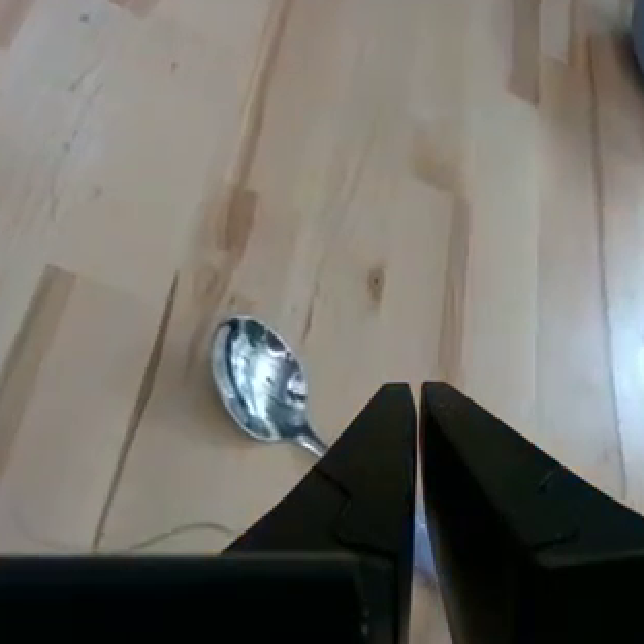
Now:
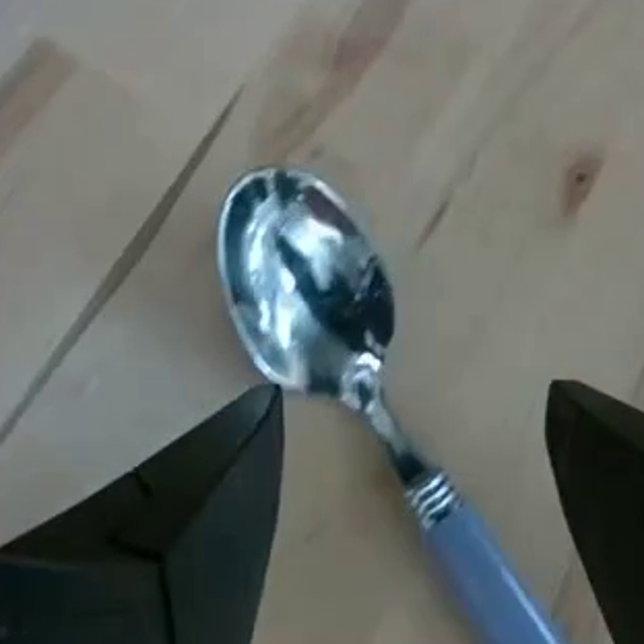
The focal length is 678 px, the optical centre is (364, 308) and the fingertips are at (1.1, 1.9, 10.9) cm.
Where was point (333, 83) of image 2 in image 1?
[229, 256]
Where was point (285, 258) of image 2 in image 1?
[254, 373]
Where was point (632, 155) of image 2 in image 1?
[399, 262]
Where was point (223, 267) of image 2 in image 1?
[223, 386]
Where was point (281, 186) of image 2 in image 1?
[249, 331]
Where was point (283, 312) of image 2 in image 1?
[258, 401]
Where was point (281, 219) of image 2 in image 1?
[251, 352]
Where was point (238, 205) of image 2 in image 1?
[225, 347]
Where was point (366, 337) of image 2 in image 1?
[299, 400]
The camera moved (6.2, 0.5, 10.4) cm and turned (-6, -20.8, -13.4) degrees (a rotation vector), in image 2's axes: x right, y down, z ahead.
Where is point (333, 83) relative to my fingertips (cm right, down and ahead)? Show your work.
Match in image 1: (229, 256)
Lens distortion: small
Without the rotation = (229, 256) rotated by (6, 20.8, 13.4) degrees = (500, 183)
Parallax in x = 500 - 333 = 167 px
Pixels from centre = 500 - 364 = 136 px
Depth = (focal length · move right - pixels from centre · move ahead) / parallax = (678 · 6.2 - 136 · 10.4) / 167 = (4203.6 - 1414.4) / 167 = 2789.2 / 167 = 16.7 cm
Right of the camera = (x - centre x) · depth / focal length = (333 - 364) · 16.7 / 678 = -0.8 cm
Down from the camera = (y - centre y) · depth / focal length = (83 - 308) · 16.7 / 678 = -5.5 cm
From the fingertips = (right, down, depth) - fingertips = (-0.8, -5.5, 16.7) - (1.1, 1.9, 10.9) = (-1.9, -7.4, 5.8) cm
If I closed now, would that point be between the fingertips? no
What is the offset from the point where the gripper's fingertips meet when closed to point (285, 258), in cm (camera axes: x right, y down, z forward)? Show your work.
Match in image 1: (254, 373)
Lens distortion: small
Without the rotation = (254, 373) rotated by (6, 20.8, 13.4) degrees = (497, 304)
Parallax in x = 497 - 285 = 212 px
Pixels from centre = 497 - 364 = 133 px
Depth = (focal length · move right - pixels from centre · move ahead) / parallax = (678 · 6.2 - 133 · 10.4) / 212 = (4203.6 - 1383.2) / 212 = 2820.4 / 212 = 13.3 cm
Right of the camera = (x - centre x) · depth / focal length = (285 - 364) · 13.3 / 678 = -1.5 cm
Down from the camera = (y - centre y) · depth / focal length = (258 - 308) · 13.3 / 678 = -1.0 cm
From the fingertips = (right, down, depth) - fingertips = (-1.5, -1.0, 13.3) - (1.1, 1.9, 10.9) = (-2.6, -2.9, 2.4) cm
If I closed now, would that point be between the fingertips? no
